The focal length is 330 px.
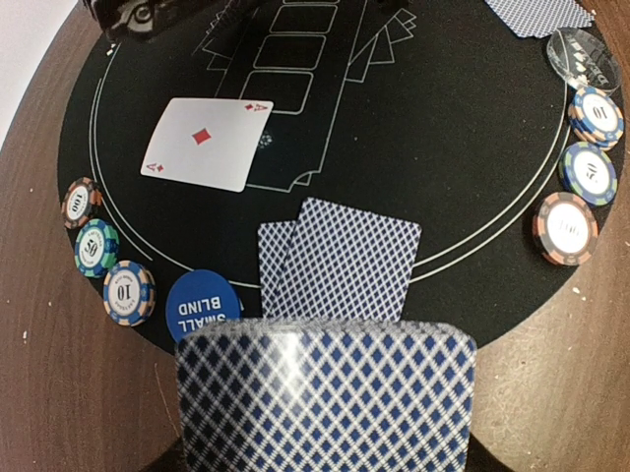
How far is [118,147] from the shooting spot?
0.696 feet

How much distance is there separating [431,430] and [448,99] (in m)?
0.18

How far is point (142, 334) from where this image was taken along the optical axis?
180 millimetres

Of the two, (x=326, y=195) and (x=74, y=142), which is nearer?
(x=326, y=195)

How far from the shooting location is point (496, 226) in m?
0.16

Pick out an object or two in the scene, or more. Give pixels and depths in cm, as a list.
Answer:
- blue small-blind disc (202,305): 17.2 cm
- black round mat (463,166): 16.6 cm

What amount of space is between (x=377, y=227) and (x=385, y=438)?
120mm

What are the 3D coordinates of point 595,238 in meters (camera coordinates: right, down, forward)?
(0.145, -0.004, 0.136)

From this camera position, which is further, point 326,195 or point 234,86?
point 234,86

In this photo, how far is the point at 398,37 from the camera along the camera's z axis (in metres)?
0.19

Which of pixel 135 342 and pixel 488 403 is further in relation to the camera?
pixel 135 342

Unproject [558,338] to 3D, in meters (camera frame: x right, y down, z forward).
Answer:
(0.126, 0.050, 0.143)

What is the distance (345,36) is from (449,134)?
10.0 centimetres

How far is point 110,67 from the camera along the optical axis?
238 millimetres

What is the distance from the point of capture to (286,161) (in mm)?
183

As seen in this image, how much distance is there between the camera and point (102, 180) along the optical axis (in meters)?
0.21

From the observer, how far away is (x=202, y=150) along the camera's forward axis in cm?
19.5

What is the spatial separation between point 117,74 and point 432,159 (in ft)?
0.91
